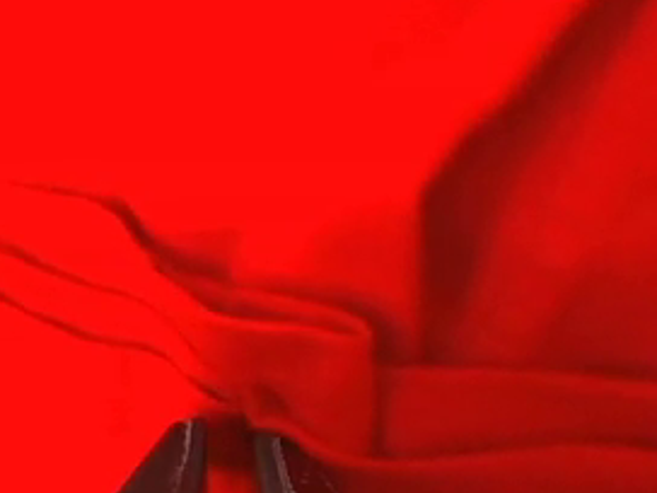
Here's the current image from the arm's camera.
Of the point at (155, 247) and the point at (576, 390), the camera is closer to the point at (576, 390).
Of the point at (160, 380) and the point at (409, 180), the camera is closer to the point at (409, 180).
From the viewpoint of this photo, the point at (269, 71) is six inches away.
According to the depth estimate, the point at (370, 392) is five inches from the camera.
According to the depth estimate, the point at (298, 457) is five inches from the camera.
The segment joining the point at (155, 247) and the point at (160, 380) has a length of one inch.
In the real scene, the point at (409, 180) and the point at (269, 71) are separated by one inch, point to point.
